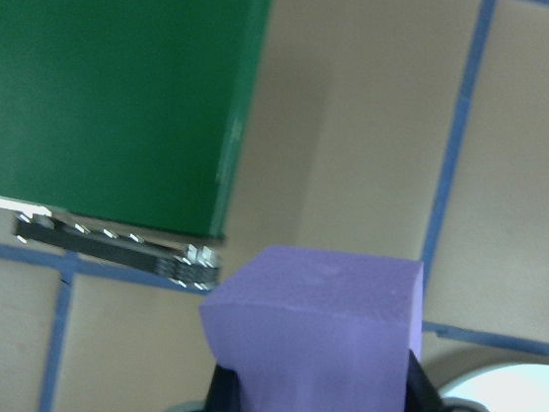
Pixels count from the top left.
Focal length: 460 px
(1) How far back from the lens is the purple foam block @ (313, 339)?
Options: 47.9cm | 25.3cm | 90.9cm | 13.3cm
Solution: 13.3cm
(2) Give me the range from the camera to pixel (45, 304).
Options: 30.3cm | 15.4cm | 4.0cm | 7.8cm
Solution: 30.3cm
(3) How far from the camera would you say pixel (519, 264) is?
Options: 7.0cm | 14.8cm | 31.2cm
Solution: 31.2cm
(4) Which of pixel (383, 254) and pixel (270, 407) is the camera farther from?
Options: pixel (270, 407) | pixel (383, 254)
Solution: pixel (383, 254)
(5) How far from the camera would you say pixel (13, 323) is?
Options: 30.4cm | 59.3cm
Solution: 30.4cm
